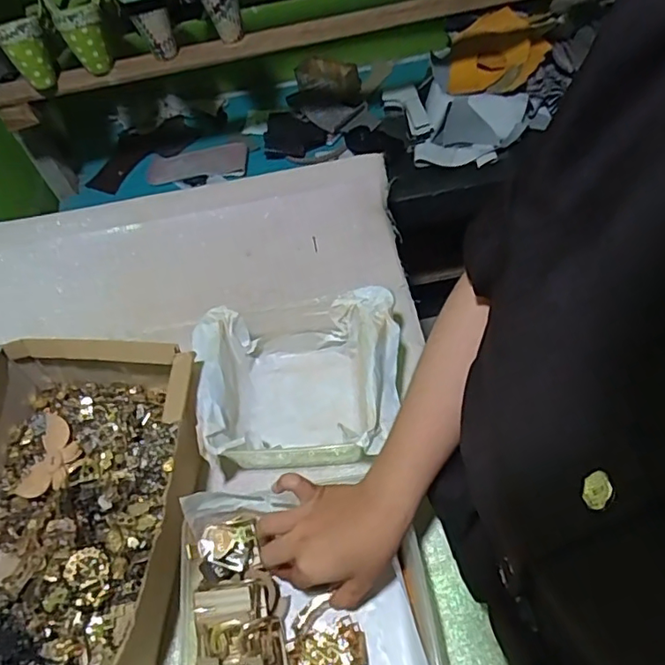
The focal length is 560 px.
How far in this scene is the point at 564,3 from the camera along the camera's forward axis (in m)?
0.93

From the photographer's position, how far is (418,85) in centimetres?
104.3

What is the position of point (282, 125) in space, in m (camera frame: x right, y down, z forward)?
(-0.095, -0.394, 1.063)

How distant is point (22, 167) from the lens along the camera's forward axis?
3.123ft

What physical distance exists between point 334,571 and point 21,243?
625mm

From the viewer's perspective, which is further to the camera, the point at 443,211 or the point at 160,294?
the point at 443,211

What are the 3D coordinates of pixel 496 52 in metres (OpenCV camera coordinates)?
(0.284, -0.486, 0.964)

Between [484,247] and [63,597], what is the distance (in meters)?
0.47

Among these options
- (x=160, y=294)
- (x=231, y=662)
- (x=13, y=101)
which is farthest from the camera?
(x=13, y=101)

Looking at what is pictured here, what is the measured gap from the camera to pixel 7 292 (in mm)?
725

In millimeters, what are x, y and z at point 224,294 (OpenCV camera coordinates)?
(-137, -49, 707)

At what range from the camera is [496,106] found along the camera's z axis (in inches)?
37.47

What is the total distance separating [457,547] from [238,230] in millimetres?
502

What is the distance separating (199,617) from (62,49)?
33.93 inches

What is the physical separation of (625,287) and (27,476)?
0.56 m

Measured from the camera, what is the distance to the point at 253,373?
2.073 ft

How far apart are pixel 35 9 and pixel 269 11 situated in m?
0.34

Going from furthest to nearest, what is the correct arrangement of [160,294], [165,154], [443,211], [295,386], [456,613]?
[165,154] → [443,211] → [160,294] → [295,386] → [456,613]

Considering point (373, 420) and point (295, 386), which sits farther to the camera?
point (295, 386)

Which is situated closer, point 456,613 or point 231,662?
point 231,662

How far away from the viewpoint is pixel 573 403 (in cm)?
23.0

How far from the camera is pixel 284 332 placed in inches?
25.34

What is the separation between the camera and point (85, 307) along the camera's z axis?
2.311ft
